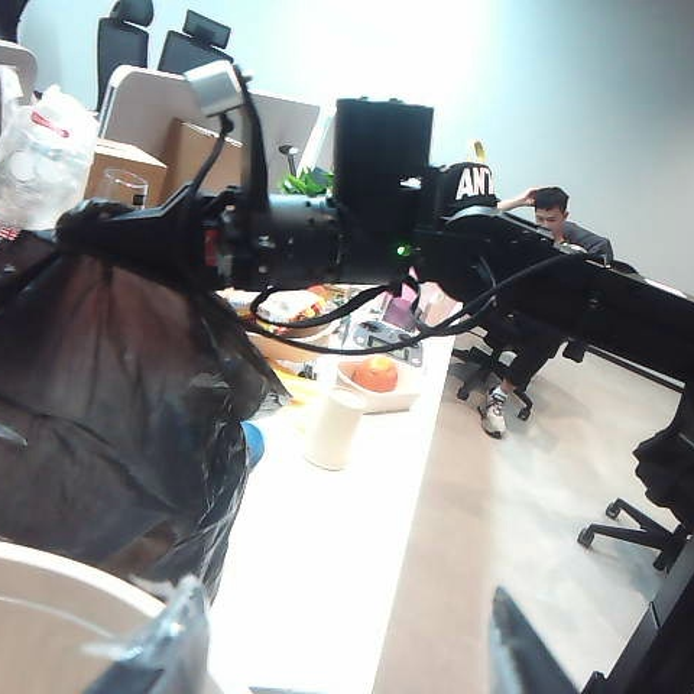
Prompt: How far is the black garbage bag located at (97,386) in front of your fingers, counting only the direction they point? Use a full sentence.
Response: Moving straight along its axis, the tool tip reaches the level of the black garbage bag located at (97,386) after 26 centimeters.

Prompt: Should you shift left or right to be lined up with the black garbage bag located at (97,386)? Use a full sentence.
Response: Relative to my fingers, the black garbage bag located at (97,386) is on my left.

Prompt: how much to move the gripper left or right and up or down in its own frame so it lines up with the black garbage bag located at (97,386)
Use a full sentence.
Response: To line the gripper up with the black garbage bag located at (97,386) in its own frame, it should move 18 centimeters left and 13 centimeters down.

